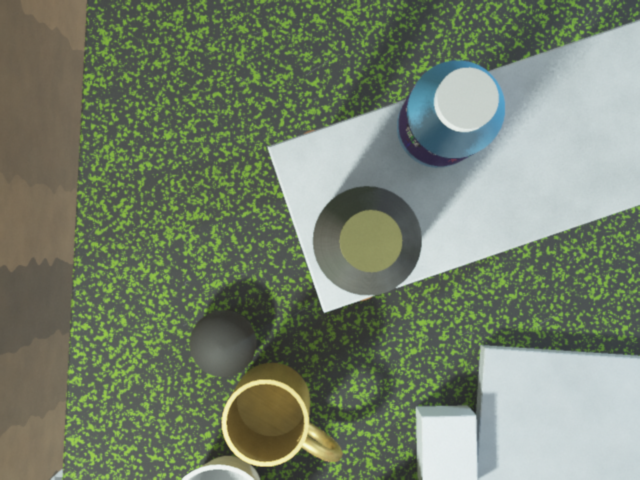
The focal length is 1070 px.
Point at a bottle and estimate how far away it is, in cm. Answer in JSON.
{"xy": [450, 114], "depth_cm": 52.3}
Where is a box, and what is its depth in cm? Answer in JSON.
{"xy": [446, 443], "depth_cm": 88.7}
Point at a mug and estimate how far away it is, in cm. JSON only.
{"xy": [273, 418], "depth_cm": 93.6}
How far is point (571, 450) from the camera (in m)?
0.915
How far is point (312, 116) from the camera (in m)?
0.940
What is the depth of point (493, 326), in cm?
94.0
